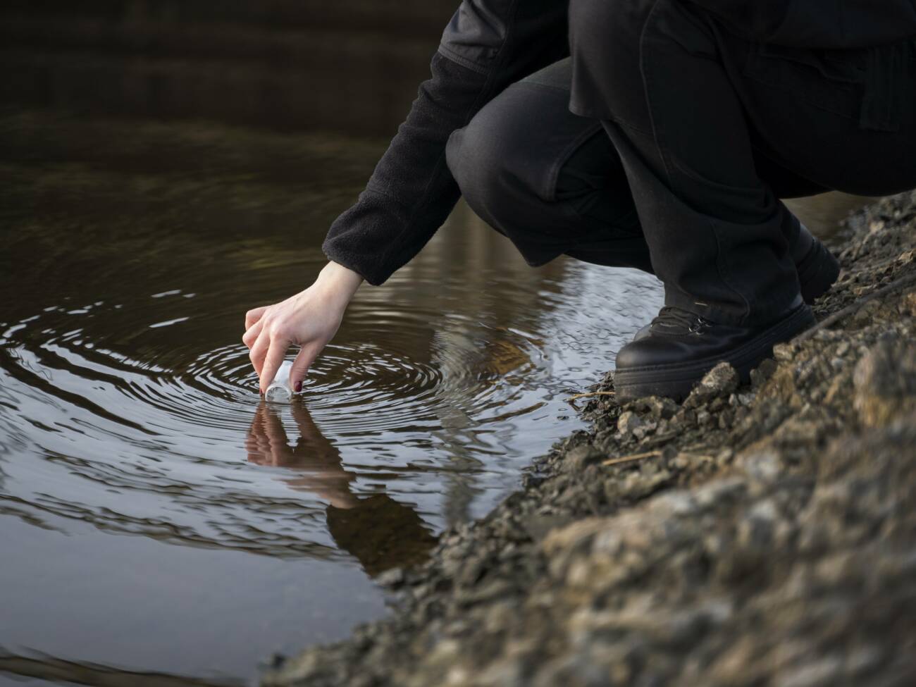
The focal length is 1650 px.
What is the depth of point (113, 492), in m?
1.987
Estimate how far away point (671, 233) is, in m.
2.009
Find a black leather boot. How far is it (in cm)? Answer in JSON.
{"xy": [698, 350], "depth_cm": 204.0}
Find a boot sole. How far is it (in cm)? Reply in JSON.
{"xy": [698, 368], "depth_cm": 204.0}
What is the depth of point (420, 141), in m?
2.167
